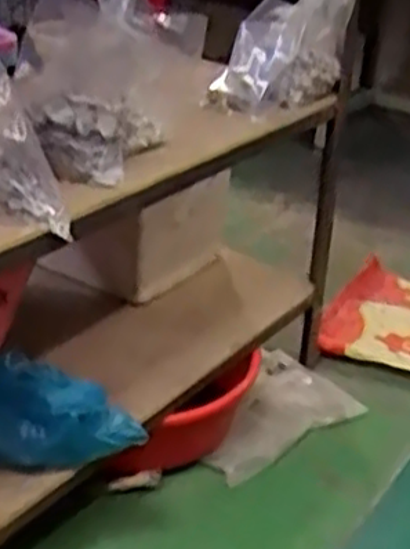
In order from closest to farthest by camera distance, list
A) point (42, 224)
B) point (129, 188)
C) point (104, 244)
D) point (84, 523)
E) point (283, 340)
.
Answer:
point (42, 224) < point (129, 188) < point (84, 523) < point (104, 244) < point (283, 340)

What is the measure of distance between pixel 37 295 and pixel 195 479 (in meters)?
0.466

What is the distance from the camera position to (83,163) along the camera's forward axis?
43.25 inches

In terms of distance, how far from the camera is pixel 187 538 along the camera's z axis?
1.387 meters

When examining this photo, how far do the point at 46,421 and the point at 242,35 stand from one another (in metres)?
0.745

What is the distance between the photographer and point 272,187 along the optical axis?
2366 mm

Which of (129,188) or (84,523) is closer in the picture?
(129,188)

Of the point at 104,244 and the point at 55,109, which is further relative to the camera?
the point at 104,244

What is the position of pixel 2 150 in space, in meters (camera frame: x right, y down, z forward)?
(-0.249, -0.152, 1.080)

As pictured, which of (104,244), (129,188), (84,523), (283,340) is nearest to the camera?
(129,188)

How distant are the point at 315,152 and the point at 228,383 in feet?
4.778

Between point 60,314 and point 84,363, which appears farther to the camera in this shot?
point 60,314

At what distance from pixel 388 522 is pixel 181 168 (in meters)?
0.792

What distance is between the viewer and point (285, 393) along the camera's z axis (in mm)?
1703

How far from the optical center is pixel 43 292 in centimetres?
164.8

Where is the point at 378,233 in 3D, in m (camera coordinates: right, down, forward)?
(0.437, -0.103, 2.199)

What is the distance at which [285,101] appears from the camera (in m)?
1.403

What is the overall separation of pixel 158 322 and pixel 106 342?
94 millimetres

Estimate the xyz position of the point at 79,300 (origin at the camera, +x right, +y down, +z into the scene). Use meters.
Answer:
(-0.230, 0.048, 1.592)

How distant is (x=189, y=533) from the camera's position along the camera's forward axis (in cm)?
139.5

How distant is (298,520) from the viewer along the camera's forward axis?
1.415 m

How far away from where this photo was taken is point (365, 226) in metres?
2.228

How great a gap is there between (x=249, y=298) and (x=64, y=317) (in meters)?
0.350
